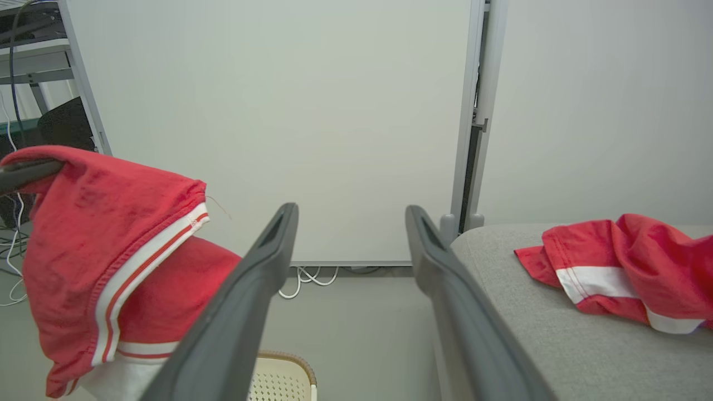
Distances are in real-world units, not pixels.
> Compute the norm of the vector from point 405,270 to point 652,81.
31.9 inches
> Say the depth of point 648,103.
24.2 inches
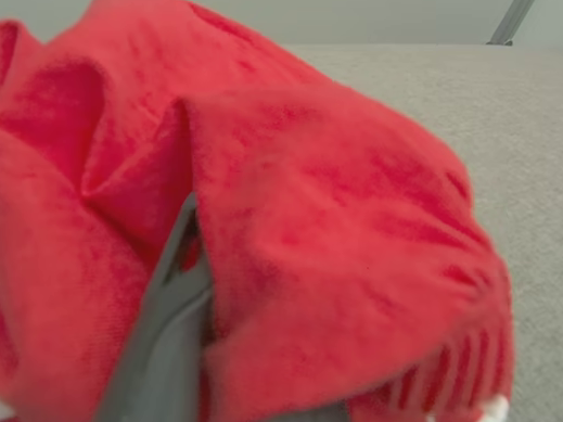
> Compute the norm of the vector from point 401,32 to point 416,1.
2.1 inches
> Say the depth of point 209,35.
4.8 inches
